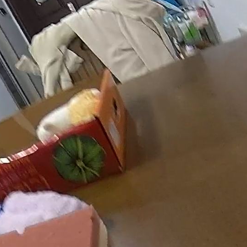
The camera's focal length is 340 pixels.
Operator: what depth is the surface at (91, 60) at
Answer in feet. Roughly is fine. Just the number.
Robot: 4
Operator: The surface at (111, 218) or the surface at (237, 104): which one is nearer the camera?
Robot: surface at (111, 218)
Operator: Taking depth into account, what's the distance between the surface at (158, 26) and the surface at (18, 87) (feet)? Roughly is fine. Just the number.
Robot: 10
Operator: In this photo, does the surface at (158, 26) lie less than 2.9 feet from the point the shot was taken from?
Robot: nope
